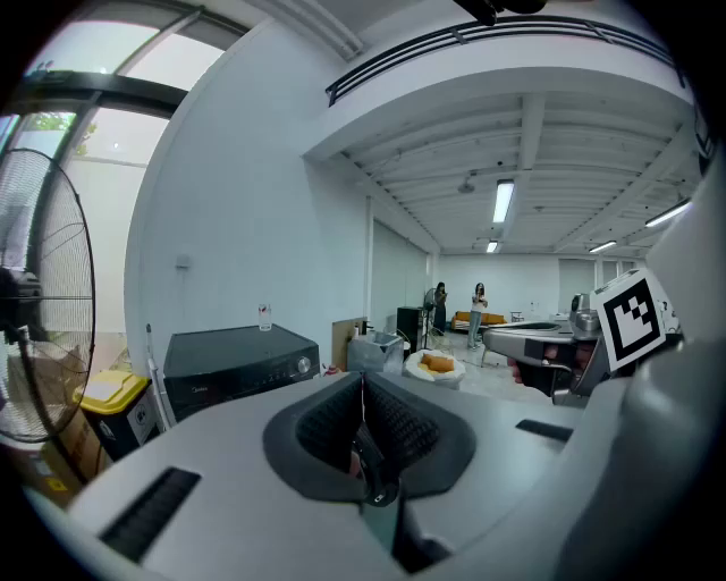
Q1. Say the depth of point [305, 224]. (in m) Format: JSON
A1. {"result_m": 1.59}

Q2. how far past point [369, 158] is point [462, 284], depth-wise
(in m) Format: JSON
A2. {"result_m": 3.58}

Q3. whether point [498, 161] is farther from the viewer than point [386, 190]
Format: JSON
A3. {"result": false}

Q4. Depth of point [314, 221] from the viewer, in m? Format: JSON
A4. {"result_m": 1.68}

